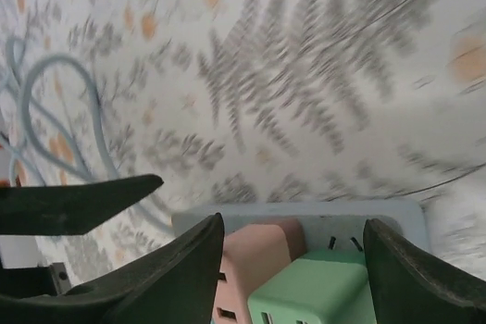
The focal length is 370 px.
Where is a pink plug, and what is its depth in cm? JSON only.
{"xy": [247, 274], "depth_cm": 14.9}
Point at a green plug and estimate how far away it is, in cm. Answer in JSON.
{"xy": [309, 310], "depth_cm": 12.4}
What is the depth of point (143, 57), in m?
0.28
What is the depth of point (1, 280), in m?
0.20
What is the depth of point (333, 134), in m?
0.19
